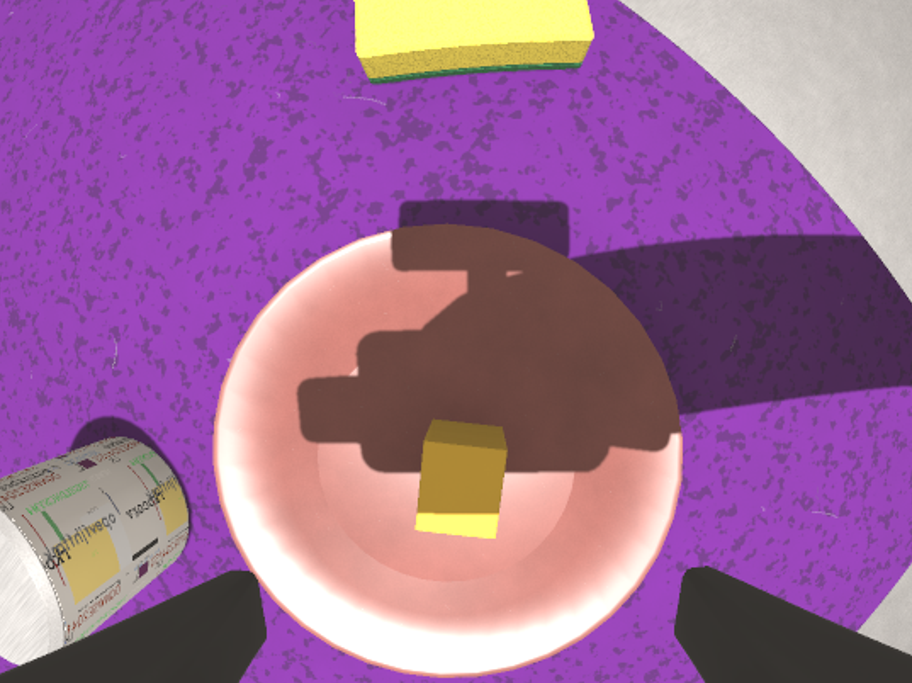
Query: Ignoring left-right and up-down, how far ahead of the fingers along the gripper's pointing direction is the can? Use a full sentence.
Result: In the pointing direction, the distance still to close between the jaws and the can is 47 mm.
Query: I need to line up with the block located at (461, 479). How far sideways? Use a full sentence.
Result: I need to move sideways to line up with the block located at (461, 479), and the move is 3 mm left.
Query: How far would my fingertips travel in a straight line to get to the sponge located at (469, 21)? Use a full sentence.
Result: The distance from the fingertips to the sponge located at (469, 21) is 207 mm.
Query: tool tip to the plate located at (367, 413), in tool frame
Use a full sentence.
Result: Reaching the plate means the fingers travel 44 mm left, 16 mm up and 133 mm forward.
